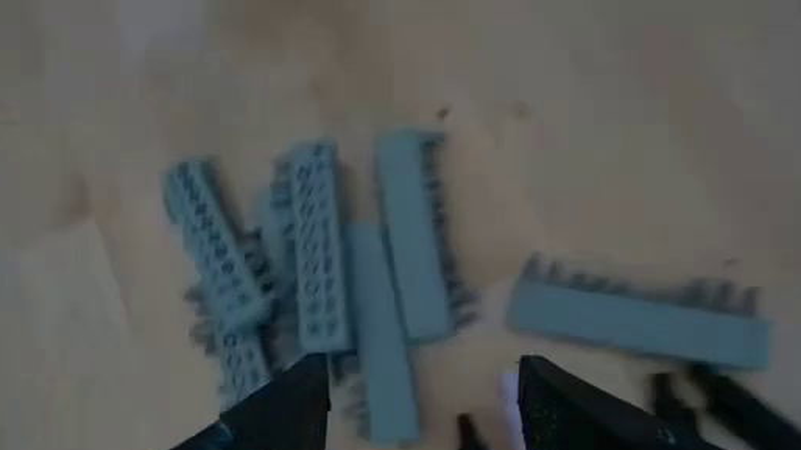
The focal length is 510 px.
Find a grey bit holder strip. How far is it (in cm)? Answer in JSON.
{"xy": [700, 326], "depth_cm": 17.6}
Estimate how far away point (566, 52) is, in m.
0.213
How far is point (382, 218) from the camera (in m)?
0.208
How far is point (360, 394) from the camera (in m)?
0.200
